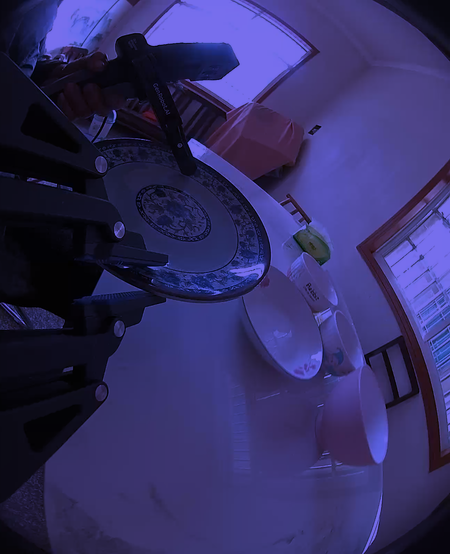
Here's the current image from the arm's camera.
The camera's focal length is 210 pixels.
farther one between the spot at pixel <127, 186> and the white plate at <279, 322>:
the white plate at <279, 322>
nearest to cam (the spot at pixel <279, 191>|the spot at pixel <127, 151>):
the spot at pixel <127, 151>
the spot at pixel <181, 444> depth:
4.6 in
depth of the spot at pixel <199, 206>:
8.1 in
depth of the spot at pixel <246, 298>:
10.5 in
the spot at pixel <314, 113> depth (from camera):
86.0 in
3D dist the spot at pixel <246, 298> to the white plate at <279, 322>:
2.7 in
